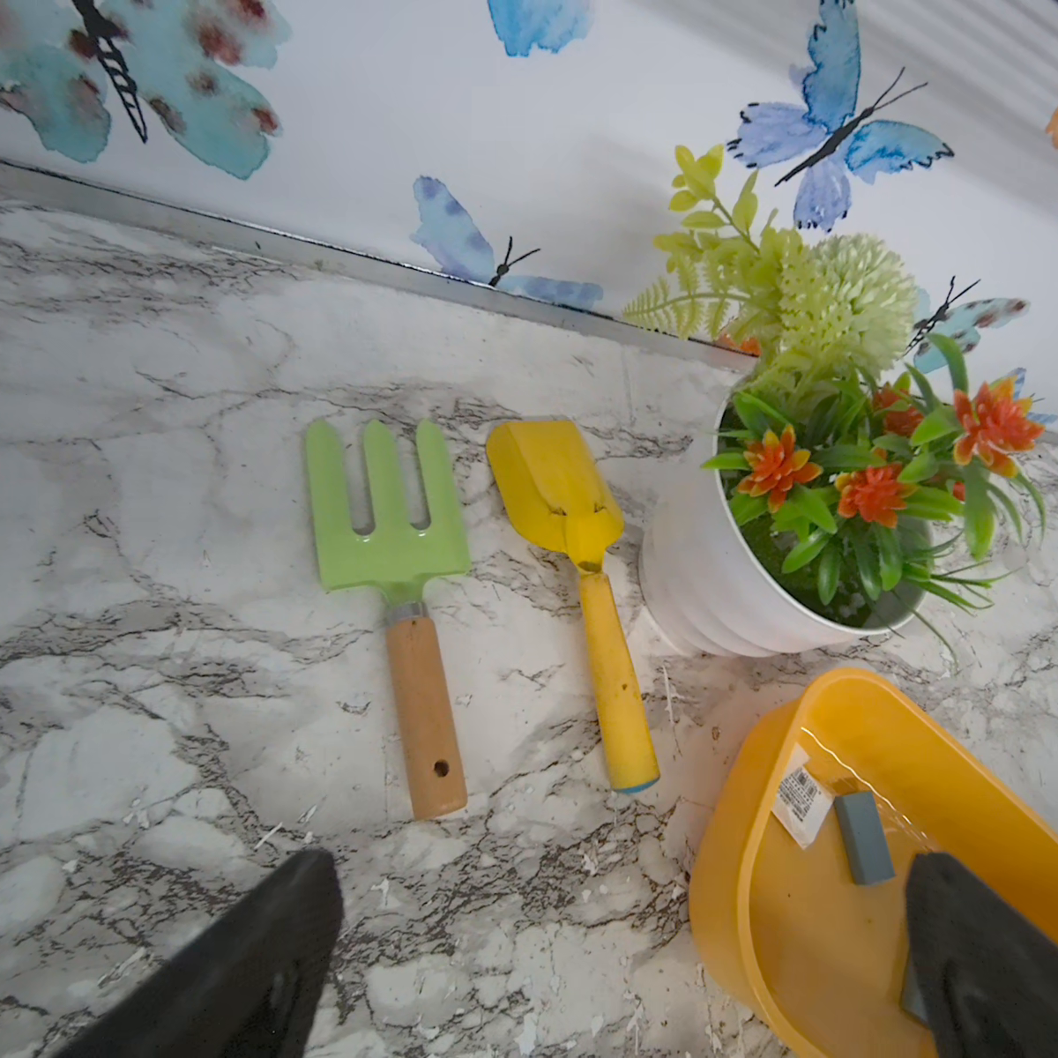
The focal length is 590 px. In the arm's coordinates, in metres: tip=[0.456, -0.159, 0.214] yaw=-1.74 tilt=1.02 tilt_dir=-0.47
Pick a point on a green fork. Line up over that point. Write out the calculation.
Green fork: at (396, 549)
Spot straight below the gripper: (418, 871)
Offset right in the picture: about -0.032 m
Offset up in the picture: about 0.134 m
Picture right, in the arm's axes = (cos(yaw), sin(yaw)) = (cos(-1.74), sin(-1.74)) = (-0.168, -0.986)
Picture up, in the arm's axes = (-sin(yaw), cos(yaw)) = (0.986, -0.168)
Move = offset right * picture right + offset up * picture up = -0.032 * (-0.168, -0.986) + 0.134 * (0.986, -0.168) = (0.138, 0.009) m
Goal = tip + move = (0.456, -0.159) + (0.138, 0.009) = (0.594, -0.150) m
Distance to move = sqrt(0.138^2 + 0.009^2) = 0.138 m
Lined up before the move (within 0.02 m)? 0.138 >= 0.02, so no
